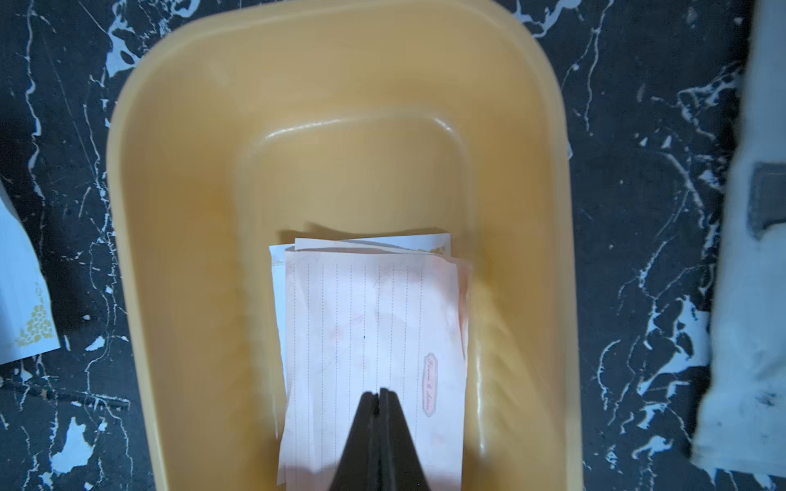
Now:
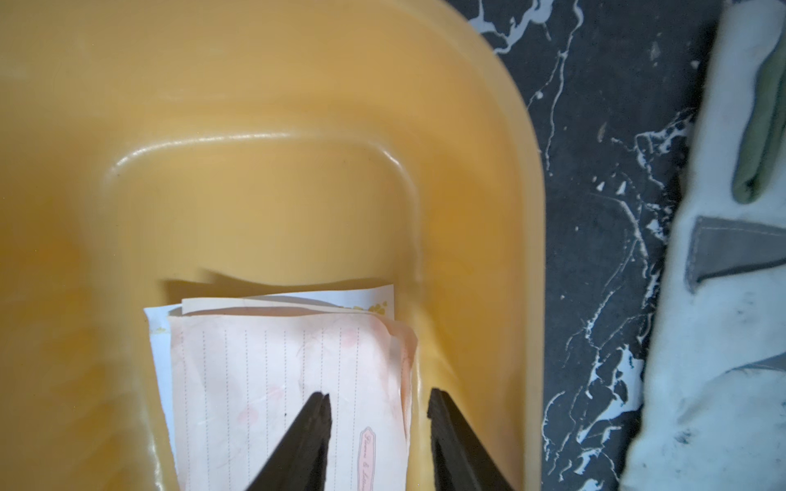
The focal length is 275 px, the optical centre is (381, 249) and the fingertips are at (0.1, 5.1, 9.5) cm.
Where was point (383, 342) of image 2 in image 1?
[442, 278]
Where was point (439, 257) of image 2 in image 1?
[488, 205]
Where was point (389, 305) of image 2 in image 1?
[447, 249]
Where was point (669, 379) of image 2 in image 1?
[738, 328]
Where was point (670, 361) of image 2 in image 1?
[738, 309]
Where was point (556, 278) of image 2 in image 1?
[603, 229]
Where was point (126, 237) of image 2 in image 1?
[258, 198]
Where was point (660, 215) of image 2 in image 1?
[714, 166]
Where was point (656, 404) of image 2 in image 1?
[726, 354]
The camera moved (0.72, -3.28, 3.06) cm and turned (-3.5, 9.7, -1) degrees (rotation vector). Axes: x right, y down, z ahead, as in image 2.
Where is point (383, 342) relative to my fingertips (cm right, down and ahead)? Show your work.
Match in image 1: (442, 278)
Lens distortion: small
Corrected for the turn = (442, 278) rotated by (3.5, -9.7, 1) degrees = (394, 261)
Disparity in y = 261 - 342 = -81 px
Pixels from centre = 261 - 249 = 12 px
Depth = (focal length × move down - pixels from centre × move ahead) / disparity = (275 × (-3.28) - 12 × 3.06) / (-81) = (-902 - 36.72) / (-81) = -938.72 / (-81) = 11.6 cm
Right of the camera ≈ 0.1 cm
Down from the camera ≈ 3.7 cm
From the fingertips = (right, down, depth) - fingertips = (0.1, 3.7, 11.6) - (0.1, 5.1, 9.5) = (0.0, -1.4, 2.1) cm
Between the fingers? no
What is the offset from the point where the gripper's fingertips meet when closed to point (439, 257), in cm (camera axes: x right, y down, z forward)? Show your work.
Match in image 1: (488, 205)
Lens distortion: small
Corrected for the turn = (488, 205) rotated by (3.5, -9.7, 1) degrees = (439, 192)
Disparity in y = 192 - 257 = -65 px
Pixels from centre = 192 - 249 = -57 px
Depth = (focal length × move down - pixels from centre × move ahead) / disparity = (275 × (-3.28) - (-57) × 3.06) / (-65) = (-902 - (-174.42)) / (-65) = -727.58 / (-65) = 11.2 cm
Right of the camera = (x - centre x) × depth / focal length = (439 - 381) × 11.2 / 275 = 2.4 cm
Down from the camera = (y - centre y) × depth / focal length = (257 - 249) × 11.2 / 275 = 0.3 cm
From the fingertips = (right, down, depth) - fingertips = (2.4, 0.3, 11.2) - (0.1, 5.1, 9.5) = (2.3, -4.8, 1.7) cm
Between the fingers? no
